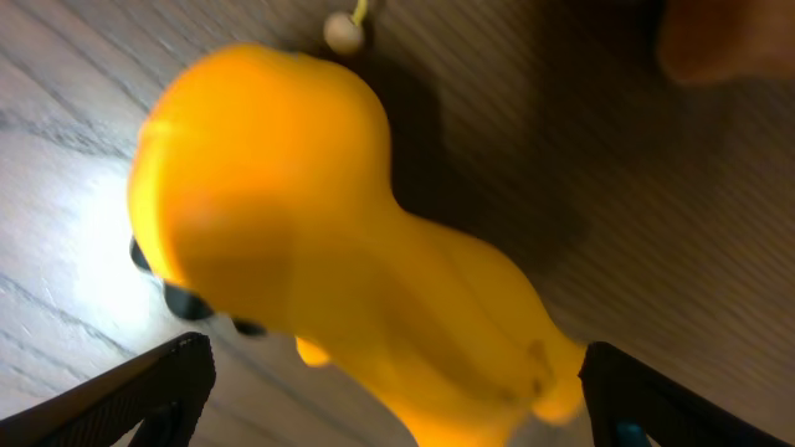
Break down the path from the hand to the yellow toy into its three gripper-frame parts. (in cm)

2.6 cm left; 3.3 cm up; 0.7 cm forward

